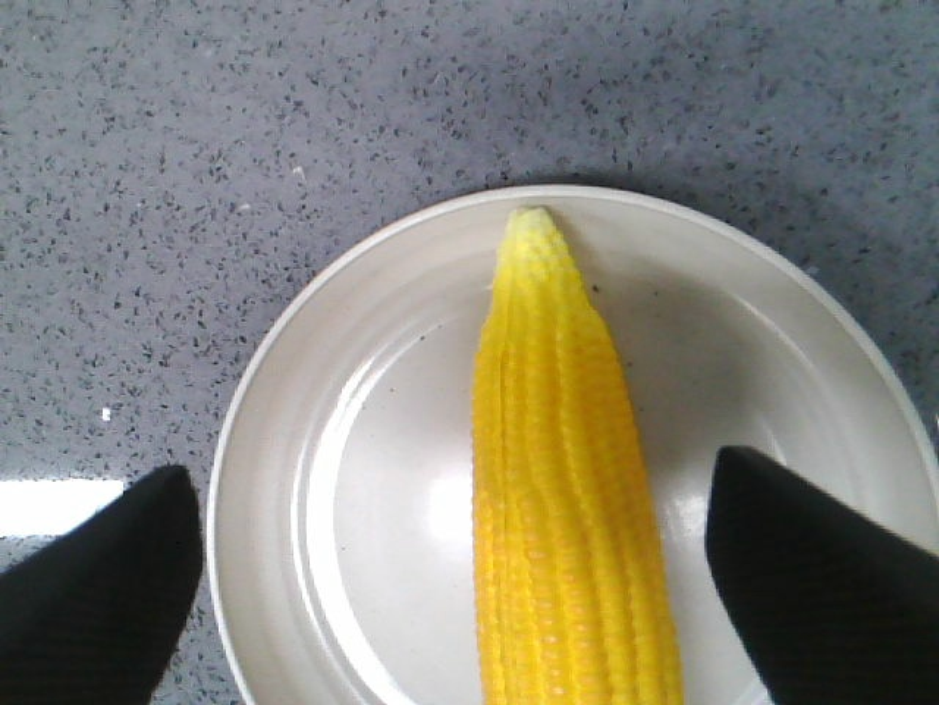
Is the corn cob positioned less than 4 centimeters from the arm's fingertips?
no
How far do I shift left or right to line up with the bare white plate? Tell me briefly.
Roughly 3.3 centimeters left for the bare white plate.
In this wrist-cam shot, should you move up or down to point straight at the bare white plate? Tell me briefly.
The gripper should go down.
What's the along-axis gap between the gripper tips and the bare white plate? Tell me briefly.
8.6 centimeters along the approach axis.
